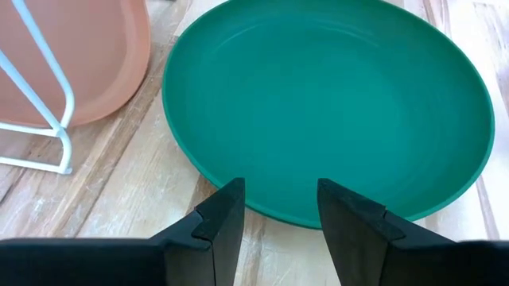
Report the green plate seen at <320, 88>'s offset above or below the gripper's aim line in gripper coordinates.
Go 0.9 inches up.
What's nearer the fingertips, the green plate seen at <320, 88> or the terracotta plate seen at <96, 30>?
The green plate is the closer one.
